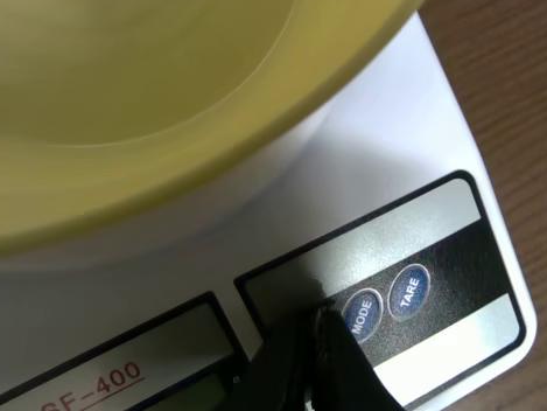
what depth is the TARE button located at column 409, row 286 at 10.0 centimeters.
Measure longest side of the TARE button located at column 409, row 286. 1.6 centimeters.
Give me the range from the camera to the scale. 9.7 centimeters.
